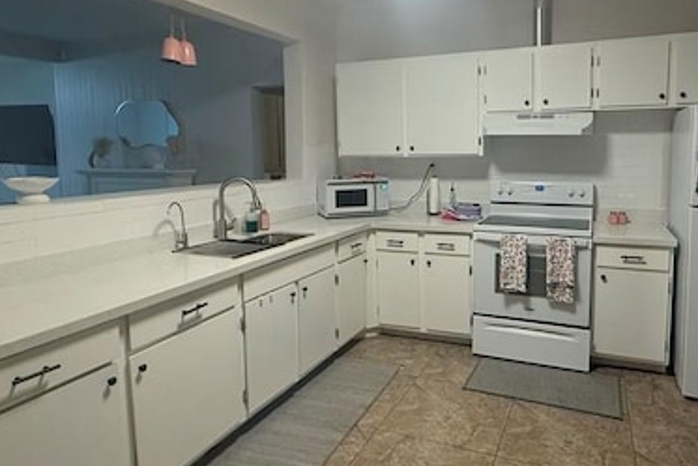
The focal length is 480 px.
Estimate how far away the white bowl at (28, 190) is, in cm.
204.1
